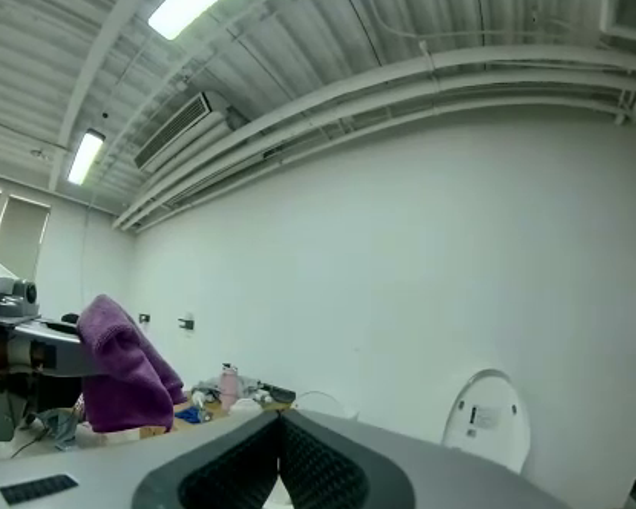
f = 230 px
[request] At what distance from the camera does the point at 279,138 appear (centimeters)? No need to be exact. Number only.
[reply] 167
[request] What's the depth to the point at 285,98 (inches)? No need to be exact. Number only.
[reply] 69
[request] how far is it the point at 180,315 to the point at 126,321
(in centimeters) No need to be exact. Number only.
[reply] 252
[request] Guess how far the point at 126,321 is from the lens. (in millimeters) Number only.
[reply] 138
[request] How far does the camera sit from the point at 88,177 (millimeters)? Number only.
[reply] 2335
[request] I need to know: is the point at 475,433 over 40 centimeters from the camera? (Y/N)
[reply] Y
